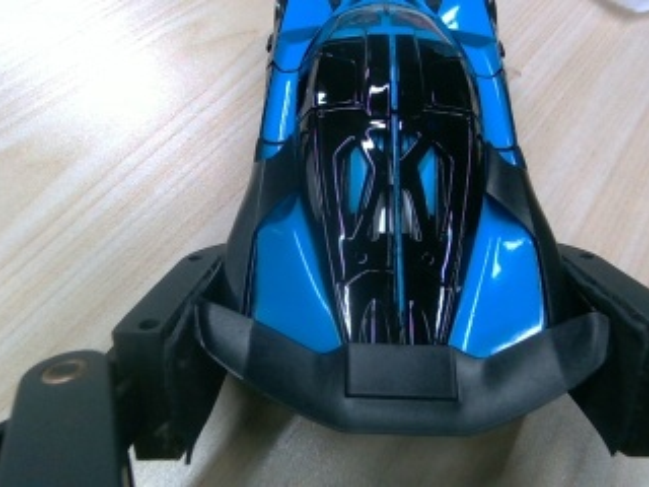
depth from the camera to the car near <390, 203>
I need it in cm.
7.6 centimetres
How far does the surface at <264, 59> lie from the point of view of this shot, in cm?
15.7 centimetres
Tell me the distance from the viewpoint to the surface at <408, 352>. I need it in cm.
6.3 centimetres
